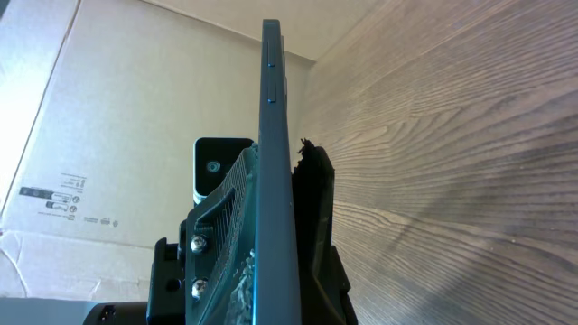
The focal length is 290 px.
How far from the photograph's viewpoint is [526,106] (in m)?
0.242

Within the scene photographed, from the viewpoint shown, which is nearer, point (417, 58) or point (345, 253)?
point (417, 58)

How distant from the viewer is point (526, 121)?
23.9cm

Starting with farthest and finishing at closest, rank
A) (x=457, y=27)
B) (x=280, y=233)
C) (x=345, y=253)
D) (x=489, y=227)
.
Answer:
1. (x=345, y=253)
2. (x=457, y=27)
3. (x=489, y=227)
4. (x=280, y=233)

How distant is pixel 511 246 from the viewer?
0.753 ft

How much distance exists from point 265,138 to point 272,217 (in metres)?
0.029

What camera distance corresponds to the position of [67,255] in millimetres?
712

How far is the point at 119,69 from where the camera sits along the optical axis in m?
0.793

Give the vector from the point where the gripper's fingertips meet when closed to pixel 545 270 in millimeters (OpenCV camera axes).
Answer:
(183, 42, 111)

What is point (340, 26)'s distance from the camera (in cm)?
63.8

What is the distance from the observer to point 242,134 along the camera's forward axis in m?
0.867

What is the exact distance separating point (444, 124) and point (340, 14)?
385mm

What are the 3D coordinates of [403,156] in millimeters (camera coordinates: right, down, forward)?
(151, -6, 379)

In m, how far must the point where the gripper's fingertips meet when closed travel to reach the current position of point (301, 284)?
0.026

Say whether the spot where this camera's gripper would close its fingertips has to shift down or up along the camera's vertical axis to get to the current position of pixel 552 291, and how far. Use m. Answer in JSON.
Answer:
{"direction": "down", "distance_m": 0.054}

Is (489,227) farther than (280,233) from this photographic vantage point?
Yes

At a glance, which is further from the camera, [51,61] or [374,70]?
[51,61]

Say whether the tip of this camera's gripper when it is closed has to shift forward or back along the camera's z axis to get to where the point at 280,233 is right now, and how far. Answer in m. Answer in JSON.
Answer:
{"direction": "back", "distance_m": 0.024}

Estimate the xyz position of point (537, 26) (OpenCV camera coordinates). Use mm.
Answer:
(213, -114, 246)

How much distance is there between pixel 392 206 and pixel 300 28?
0.497 m

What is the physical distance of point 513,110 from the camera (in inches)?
9.87

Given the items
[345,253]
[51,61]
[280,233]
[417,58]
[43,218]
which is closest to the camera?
[280,233]

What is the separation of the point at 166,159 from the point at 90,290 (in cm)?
36.9

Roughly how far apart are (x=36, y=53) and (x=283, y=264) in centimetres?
99.6

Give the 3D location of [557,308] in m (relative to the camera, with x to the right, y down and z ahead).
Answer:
(0.181, 0.098, 0.195)

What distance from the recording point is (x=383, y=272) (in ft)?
1.215

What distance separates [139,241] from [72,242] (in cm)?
15.2
